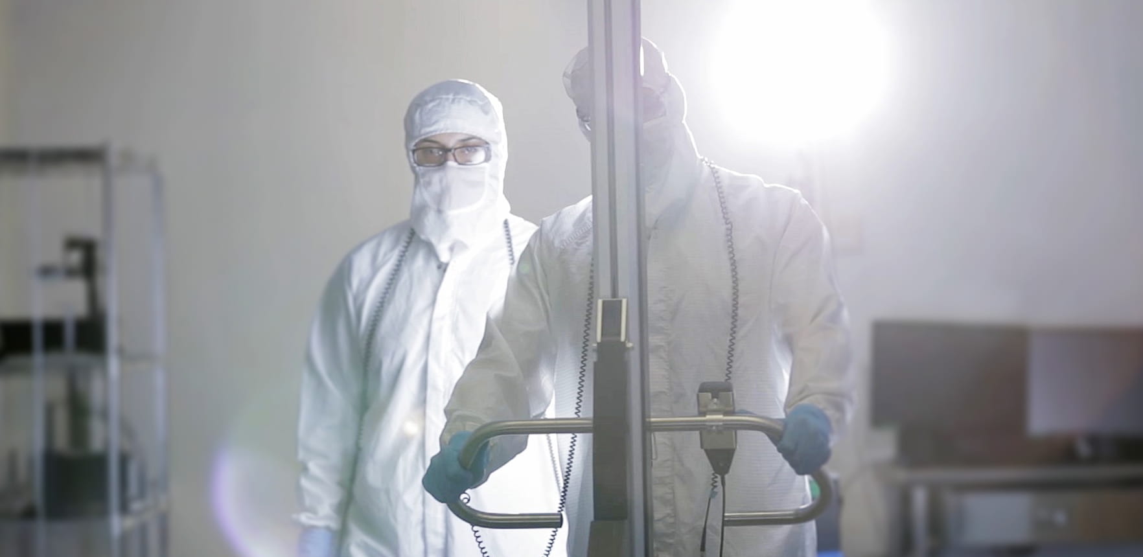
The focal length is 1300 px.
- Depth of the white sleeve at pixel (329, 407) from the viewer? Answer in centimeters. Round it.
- 249 centimeters
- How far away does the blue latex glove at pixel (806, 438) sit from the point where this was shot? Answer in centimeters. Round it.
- 247 centimeters
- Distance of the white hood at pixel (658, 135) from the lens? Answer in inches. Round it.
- 102 inches
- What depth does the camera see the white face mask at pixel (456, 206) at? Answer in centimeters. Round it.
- 252 centimeters
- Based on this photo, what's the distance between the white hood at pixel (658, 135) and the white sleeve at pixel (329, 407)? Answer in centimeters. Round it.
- 83 centimeters
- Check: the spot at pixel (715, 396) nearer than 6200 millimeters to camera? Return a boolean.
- True
